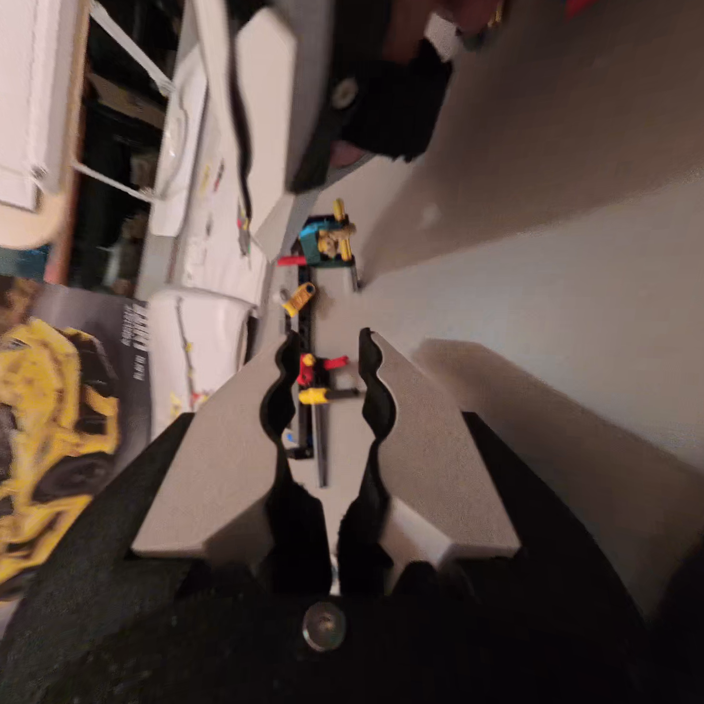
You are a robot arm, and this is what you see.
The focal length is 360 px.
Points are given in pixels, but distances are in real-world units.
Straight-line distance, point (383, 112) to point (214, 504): 109 millimeters.
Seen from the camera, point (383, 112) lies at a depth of 105 millimeters.
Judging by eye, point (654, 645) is 86 millimeters from the camera.
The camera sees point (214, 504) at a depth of 67 millimeters.
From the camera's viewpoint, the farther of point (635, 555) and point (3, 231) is point (3, 231).
